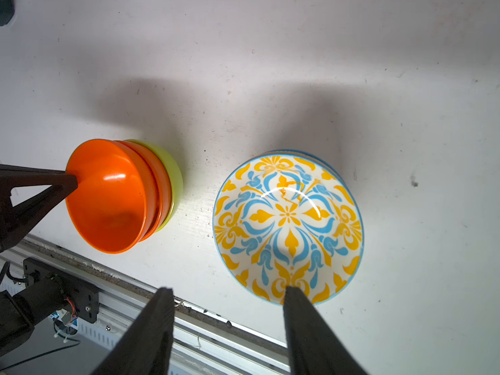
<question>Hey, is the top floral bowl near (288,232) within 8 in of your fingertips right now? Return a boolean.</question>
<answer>true</answer>
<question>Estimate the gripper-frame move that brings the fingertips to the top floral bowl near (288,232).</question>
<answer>right: 2.4 in, then down: 2.6 in, then forward: 4.6 in</answer>
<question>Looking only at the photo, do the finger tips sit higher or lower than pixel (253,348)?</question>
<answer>higher</answer>
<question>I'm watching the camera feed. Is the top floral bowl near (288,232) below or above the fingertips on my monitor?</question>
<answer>above</answer>
